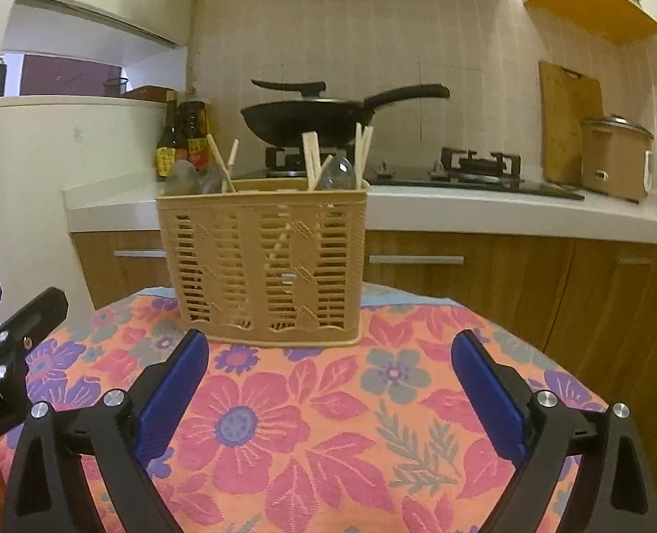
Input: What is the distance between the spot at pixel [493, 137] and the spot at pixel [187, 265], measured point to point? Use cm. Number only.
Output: 101
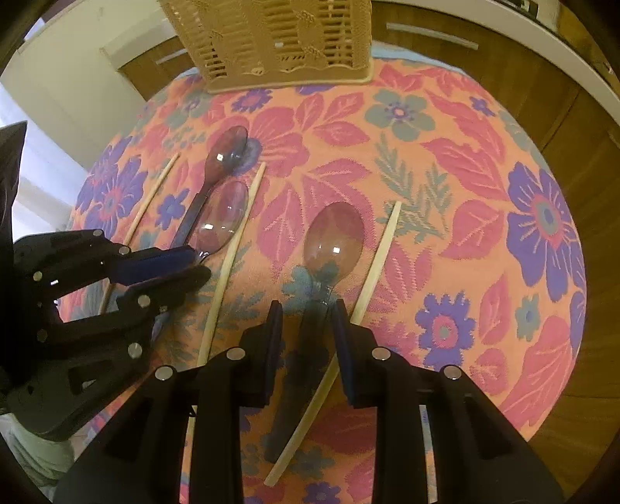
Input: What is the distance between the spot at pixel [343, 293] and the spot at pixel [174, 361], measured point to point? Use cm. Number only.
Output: 12
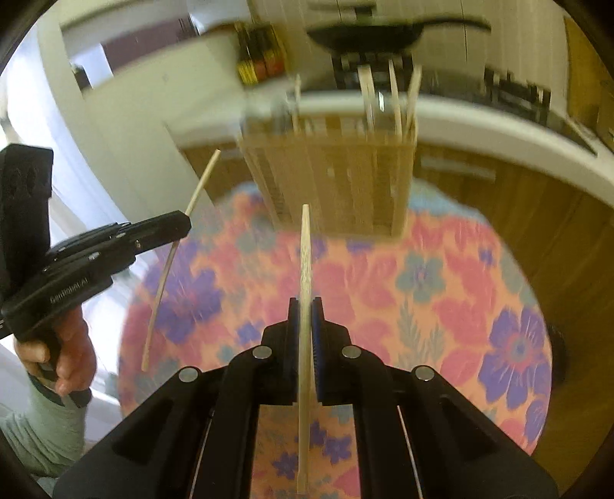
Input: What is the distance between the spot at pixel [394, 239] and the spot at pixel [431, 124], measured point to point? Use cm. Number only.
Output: 20
